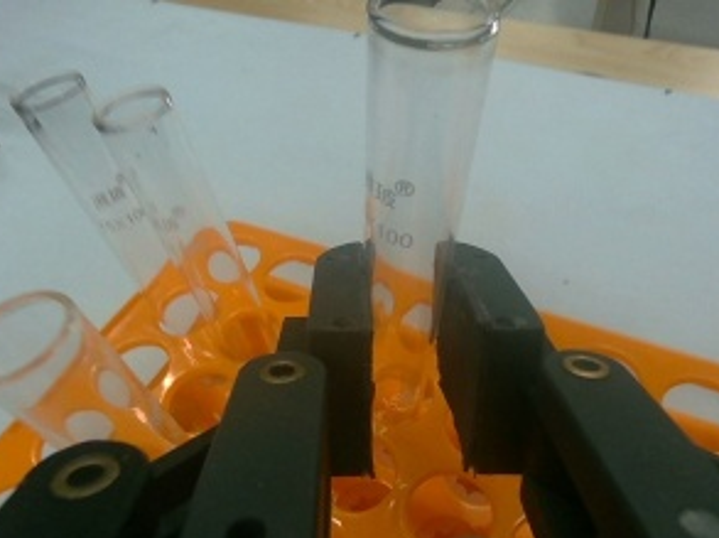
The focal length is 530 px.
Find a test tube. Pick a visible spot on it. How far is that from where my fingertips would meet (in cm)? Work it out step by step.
Where the fingertips would meet: at (406, 335), depth ≈ 11.2 cm
Test tube: at (138, 124), depth ≈ 9.9 cm
Ahead = object depth - fingertip depth = 9.9 - 11.2 = -1.3 cm
Right of the fingertips ≈ -5.1 cm
Down from the fingertips ≈ -4.0 cm
Distance = √(ahead² + right² + down²) = √((-1.3)² + (-5.1)² + (-4.0)²) = 6.6 cm
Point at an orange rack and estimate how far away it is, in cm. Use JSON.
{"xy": [425, 504], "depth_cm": 11.6}
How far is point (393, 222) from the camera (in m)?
0.073
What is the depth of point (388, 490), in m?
0.119
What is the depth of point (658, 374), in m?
0.130
